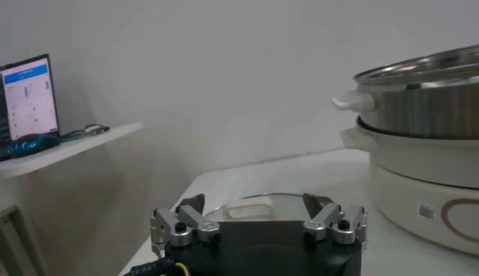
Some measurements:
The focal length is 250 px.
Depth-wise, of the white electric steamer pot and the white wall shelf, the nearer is the white electric steamer pot.
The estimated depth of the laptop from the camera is 73 centimeters.
